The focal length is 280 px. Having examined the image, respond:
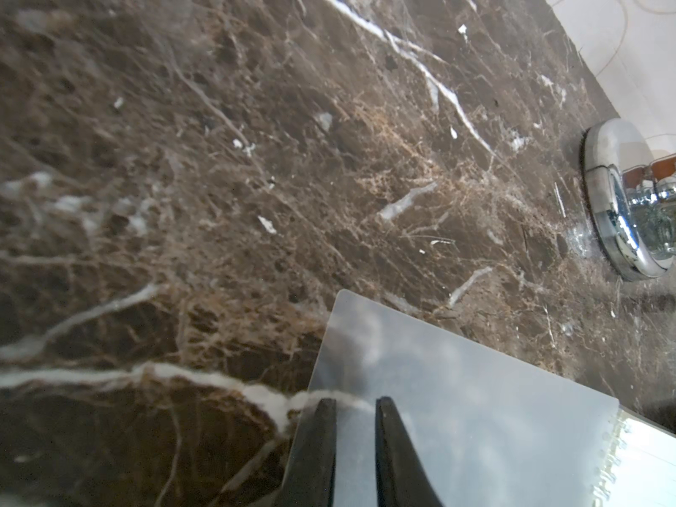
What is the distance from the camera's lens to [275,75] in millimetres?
111

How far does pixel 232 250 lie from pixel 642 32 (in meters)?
0.46

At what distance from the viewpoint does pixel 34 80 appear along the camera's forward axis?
0.08m

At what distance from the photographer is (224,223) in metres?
0.09

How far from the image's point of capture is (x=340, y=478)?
0.10 metres

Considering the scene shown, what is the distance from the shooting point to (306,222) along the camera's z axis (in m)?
0.11

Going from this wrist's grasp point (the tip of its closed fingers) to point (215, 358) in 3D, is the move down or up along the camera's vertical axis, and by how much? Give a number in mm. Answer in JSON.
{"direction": "up", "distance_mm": 21}

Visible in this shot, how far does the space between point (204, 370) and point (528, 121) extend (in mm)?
249

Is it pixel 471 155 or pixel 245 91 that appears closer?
pixel 245 91

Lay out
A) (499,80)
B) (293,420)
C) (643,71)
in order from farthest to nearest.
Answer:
(643,71) → (499,80) → (293,420)

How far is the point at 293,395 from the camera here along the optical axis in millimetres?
95

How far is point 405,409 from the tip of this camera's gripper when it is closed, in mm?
31

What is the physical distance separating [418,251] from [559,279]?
132 millimetres

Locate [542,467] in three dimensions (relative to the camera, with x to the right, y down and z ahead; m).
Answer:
(0.112, 0.109, 0.148)

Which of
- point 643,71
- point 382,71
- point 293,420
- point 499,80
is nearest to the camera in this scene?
point 293,420

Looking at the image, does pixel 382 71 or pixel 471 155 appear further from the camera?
pixel 471 155

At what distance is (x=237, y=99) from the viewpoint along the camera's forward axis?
10.3cm

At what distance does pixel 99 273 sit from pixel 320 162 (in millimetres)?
77

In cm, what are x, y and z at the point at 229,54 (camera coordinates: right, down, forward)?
(-3.9, -6.7, 10.4)

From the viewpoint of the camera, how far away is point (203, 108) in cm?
9.7

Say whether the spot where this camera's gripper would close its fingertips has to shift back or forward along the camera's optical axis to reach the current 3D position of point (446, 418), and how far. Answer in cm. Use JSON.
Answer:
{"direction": "forward", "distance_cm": 2.8}

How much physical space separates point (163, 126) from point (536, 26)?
0.31 m

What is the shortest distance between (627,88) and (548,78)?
20.0cm

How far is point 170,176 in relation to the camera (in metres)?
0.09

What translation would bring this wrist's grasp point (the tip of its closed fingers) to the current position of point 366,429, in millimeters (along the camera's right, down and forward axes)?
(5, 11, 10)

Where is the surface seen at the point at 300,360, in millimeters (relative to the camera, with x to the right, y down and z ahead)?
(-13, 34, 98)

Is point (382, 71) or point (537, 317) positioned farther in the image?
point (537, 317)
